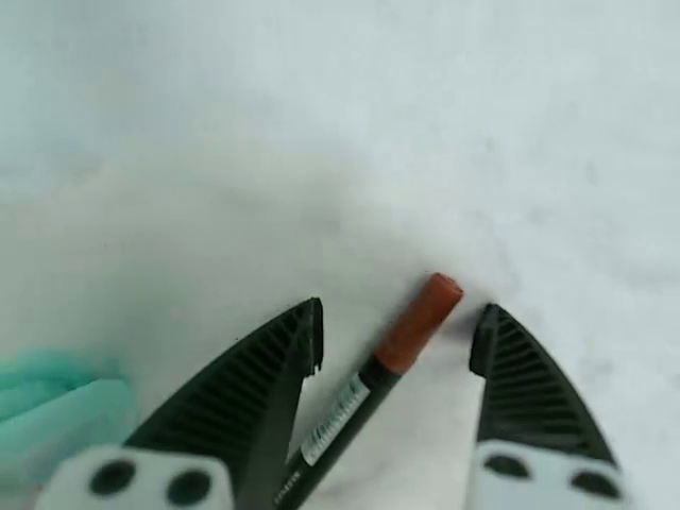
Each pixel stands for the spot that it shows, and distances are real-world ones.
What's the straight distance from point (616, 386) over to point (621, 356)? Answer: 0.009 m or so.
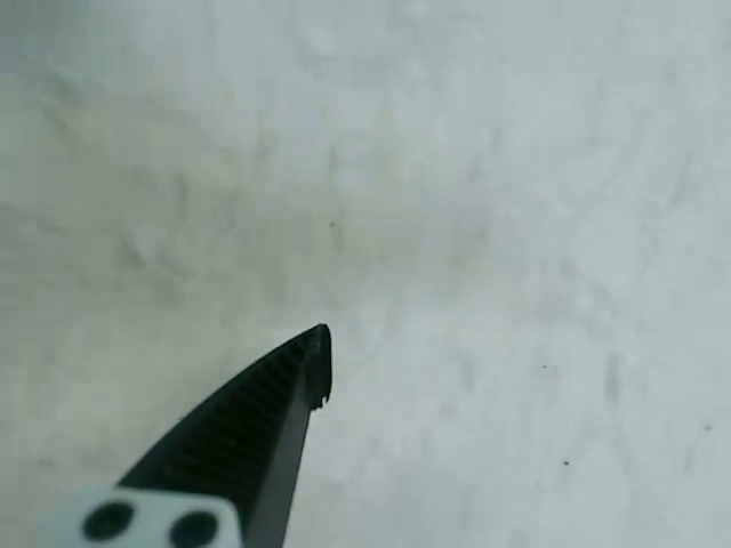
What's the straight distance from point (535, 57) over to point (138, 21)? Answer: 0.124 m or so.
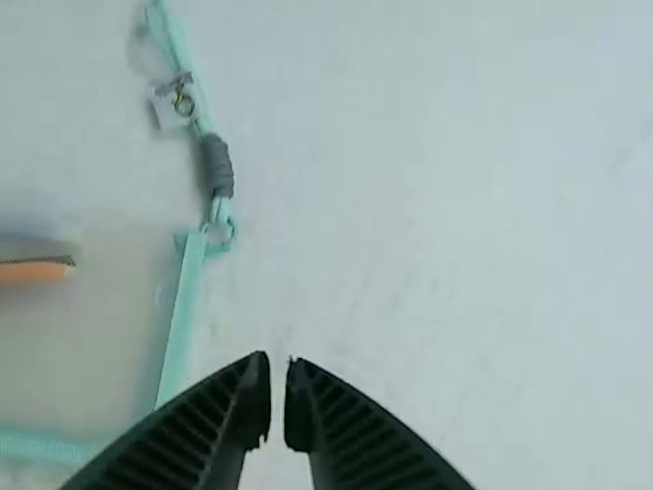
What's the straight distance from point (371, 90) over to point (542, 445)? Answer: 0.234 m or so.
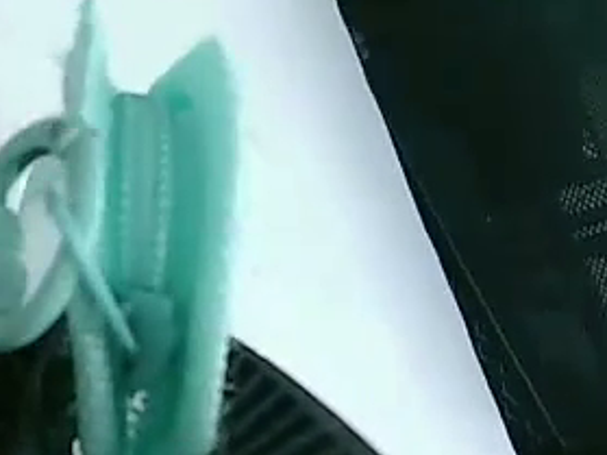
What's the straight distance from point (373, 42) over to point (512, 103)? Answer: 0.123 m or so.
